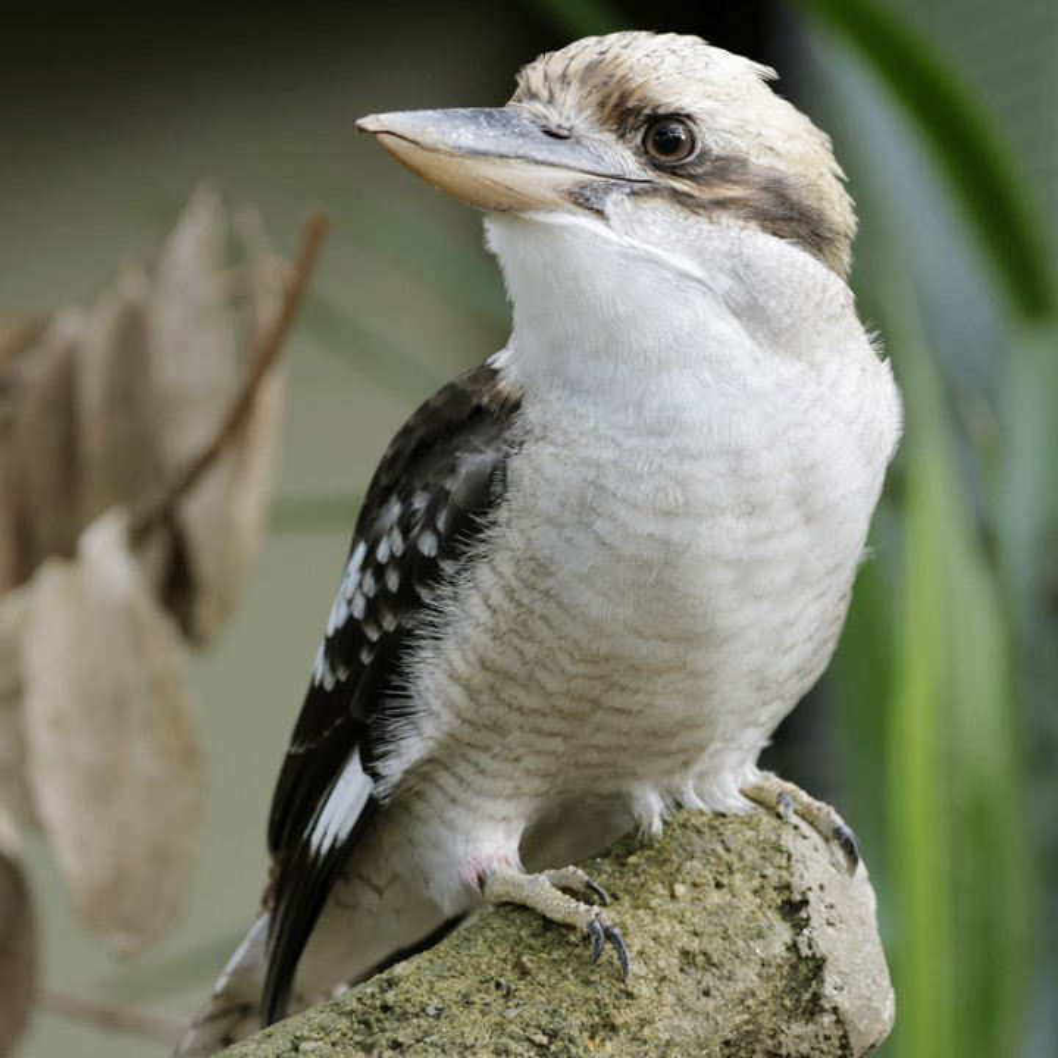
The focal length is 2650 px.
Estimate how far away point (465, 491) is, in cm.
69.3
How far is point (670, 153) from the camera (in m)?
0.664
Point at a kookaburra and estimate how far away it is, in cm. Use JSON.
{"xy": [585, 517], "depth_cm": 66.6}
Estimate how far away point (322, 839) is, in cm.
73.5
